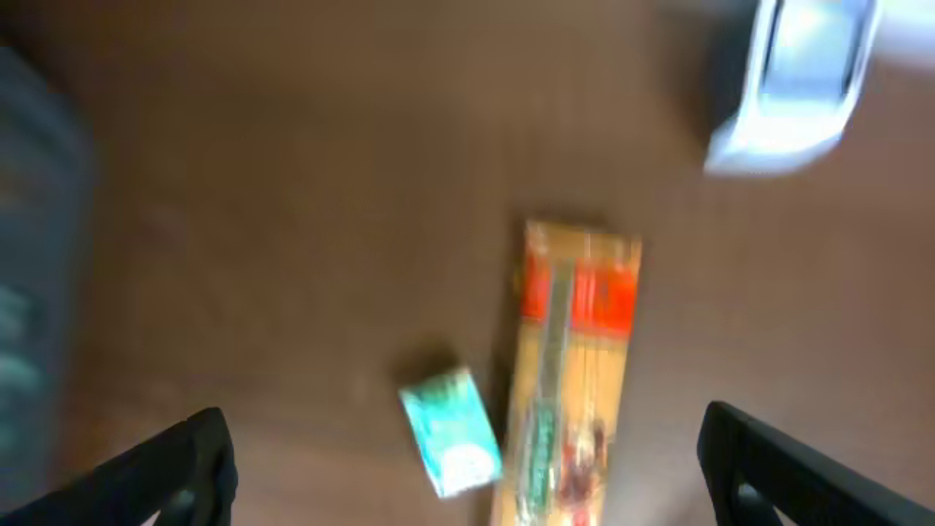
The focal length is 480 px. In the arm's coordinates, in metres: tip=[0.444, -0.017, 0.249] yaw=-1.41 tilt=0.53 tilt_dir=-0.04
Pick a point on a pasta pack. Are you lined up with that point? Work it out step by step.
Pasta pack: pixel (573, 373)
Going straight down, the gripper lands at: (426, 329)
Offset right in the picture ≈ 0.102 m
Offset up in the picture ≈ -0.027 m
Picture right, in the arm's axes = (cos(yaw), sin(yaw)) = (cos(-1.41), sin(-1.41)) = (0.160, -0.987)
Picture up, in the arm's axes = (-sin(yaw), cos(yaw)) = (0.987, 0.160)
Move = offset right × picture right + offset up × picture up = 0.102 × (0.160, -0.987) + (-0.027) × (0.987, 0.160) = (-0.010, -0.105) m
New position = tip + move = (0.444, -0.017) + (-0.010, -0.105) = (0.434, -0.122) m
Distance to move = √((-0.010)² + (-0.105)²) = 0.105 m
Lined up (within 0.02 m)? 0.105 ≥ 0.02, so no
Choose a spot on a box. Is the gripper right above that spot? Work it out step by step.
Box: pixel (453, 428)
Going straight down, the gripper lands at: (426, 329)
Offset right in the picture ≈ 0.019 m
Offset up in the picture ≈ -0.066 m
Picture right, in the arm's axes = (cos(yaw), sin(yaw)) = (cos(-1.41), sin(-1.41)) = (0.160, -0.987)
Picture up, in the arm's axes = (-sin(yaw), cos(yaw)) = (0.987, 0.160)
Move = offset right × picture right + offset up × picture up = 0.019 × (0.160, -0.987) + (-0.066) × (0.987, 0.160) = (-0.062, -0.029) m
New position = tip + move = (0.444, -0.017) + (-0.062, -0.029) = (0.382, -0.046) m
Distance to move = √((-0.062)² + (-0.029)²) = 0.068 m
Lined up (within 0.02 m)? 0.068 ≥ 0.02, so no
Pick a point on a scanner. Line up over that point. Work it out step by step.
Scanner: pixel (796, 73)
Going straight down, the gripper lands at: (426, 329)
Offset right in the picture ≈ 0.255 m
Offset up in the picture ≈ 0.186 m
Picture right, in the arm's axes = (cos(yaw), sin(yaw)) = (cos(-1.41), sin(-1.41)) = (0.160, -0.987)
Picture up, in the arm's axes = (-sin(yaw), cos(yaw)) = (0.987, 0.160)
Move = offset right × picture right + offset up × picture up = 0.255 × (0.160, -0.987) + 0.186 × (0.987, 0.160) = (0.224, -0.222) m
New position = tip + move = (0.444, -0.017) + (0.224, -0.222) = (0.668, -0.239) m
Distance to move = √(0.224² + (-0.222)²) = 0.315 m
Lined up already (within 0.02 m)? 0.315 ≥ 0.02, so no
